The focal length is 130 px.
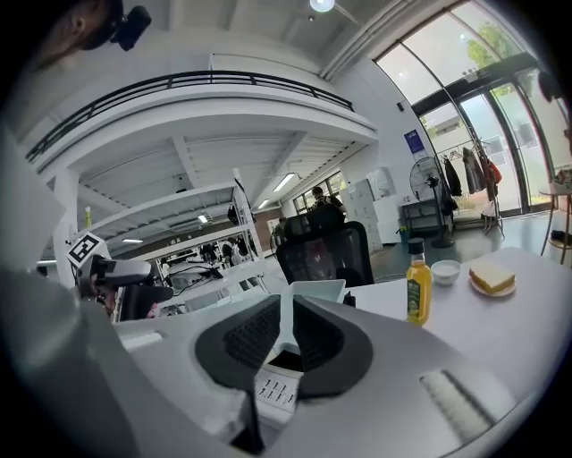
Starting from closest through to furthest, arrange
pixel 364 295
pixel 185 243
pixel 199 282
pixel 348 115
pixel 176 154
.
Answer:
pixel 364 295 < pixel 185 243 < pixel 199 282 < pixel 176 154 < pixel 348 115

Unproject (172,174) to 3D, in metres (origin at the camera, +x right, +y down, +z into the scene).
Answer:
(-2.176, -1.024, 2.017)

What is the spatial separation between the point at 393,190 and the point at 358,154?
1.398m

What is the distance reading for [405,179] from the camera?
2.393 metres

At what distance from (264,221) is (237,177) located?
409.3 centimetres

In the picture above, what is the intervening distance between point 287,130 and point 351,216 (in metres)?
2.709

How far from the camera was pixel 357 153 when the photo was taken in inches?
125.93

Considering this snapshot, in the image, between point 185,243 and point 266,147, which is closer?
point 185,243

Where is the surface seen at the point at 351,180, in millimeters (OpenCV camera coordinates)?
(1942, -1442, 3669)

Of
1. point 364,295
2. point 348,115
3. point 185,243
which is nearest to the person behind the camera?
point 364,295

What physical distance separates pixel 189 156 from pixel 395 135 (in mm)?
4192

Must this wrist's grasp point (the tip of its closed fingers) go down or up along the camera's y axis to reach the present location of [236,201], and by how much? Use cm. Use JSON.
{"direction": "up", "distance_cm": 40.7}

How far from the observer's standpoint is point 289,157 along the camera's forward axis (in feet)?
9.006

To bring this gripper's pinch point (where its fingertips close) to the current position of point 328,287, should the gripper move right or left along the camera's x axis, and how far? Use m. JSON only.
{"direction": "right", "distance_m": 0.115}

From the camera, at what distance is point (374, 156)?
2846mm

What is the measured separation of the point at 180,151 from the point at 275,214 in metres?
4.134

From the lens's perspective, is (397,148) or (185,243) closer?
(185,243)

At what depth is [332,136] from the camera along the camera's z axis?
2.156m

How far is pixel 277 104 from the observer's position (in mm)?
1409

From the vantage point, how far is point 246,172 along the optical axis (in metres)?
3.195

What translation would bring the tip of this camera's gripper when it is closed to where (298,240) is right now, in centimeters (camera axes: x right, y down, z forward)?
(8.0, 1.4, 67.1)

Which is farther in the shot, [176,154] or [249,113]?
[176,154]

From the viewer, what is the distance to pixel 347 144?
310.5cm

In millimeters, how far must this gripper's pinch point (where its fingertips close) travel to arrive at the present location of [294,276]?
678

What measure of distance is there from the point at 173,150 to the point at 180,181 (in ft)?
3.400

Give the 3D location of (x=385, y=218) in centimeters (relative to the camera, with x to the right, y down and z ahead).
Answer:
(222.7, -22.3, 263.3)

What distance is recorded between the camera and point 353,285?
0.639 m
